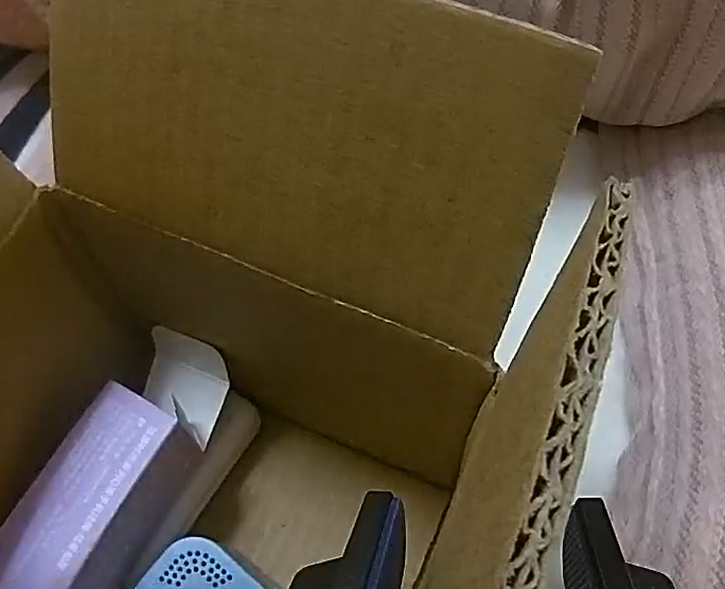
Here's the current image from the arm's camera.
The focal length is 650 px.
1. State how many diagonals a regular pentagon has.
A regular pentagon has five diagonals.
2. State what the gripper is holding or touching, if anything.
The gripper isn't holding anything, though its open fingers are on either side of the cardboard box's side flap.
3. The box at column 310, row 126: more than 64 mm from the lens or not? True or false?
true
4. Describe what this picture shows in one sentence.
A dark two-fingered gripper is positioned over an open brown cardboard box that has a few items inside, with pinkish striped fabric beside it.
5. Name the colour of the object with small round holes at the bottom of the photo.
The object with small round holes is light blue.
